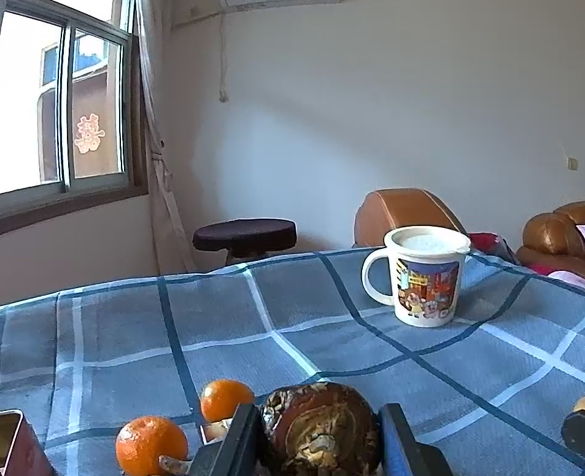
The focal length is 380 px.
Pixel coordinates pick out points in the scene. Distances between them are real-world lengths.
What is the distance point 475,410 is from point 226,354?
236mm

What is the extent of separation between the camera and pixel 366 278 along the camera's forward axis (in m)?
0.446

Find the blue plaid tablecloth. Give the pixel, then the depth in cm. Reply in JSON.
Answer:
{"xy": [116, 335], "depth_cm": 35.7}

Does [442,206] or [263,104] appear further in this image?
[263,104]

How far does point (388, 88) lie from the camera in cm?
237.7

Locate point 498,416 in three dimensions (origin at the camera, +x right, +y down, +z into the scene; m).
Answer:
(0.159, 0.130, 0.234)

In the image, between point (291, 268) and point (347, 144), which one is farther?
point (347, 144)

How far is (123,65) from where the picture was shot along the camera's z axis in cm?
208.6

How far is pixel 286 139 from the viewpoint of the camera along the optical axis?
8.347 ft

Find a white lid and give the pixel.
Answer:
(428, 242)

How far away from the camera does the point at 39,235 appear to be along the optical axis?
4.524 ft

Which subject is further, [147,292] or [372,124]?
[372,124]

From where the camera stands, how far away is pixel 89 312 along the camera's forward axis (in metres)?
0.372

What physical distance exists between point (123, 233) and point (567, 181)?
306.2 centimetres

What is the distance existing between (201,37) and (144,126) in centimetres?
81.1

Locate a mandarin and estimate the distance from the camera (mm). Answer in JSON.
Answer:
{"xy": [151, 446], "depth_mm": 187}

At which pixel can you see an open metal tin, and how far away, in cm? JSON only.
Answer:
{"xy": [18, 464], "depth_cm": 14.6}

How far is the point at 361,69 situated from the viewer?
238.0 centimetres

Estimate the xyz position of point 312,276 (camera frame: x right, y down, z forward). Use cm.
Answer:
(2.4, 4.8, 46.5)

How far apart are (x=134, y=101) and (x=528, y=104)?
2.668 meters

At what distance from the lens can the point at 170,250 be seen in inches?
97.24
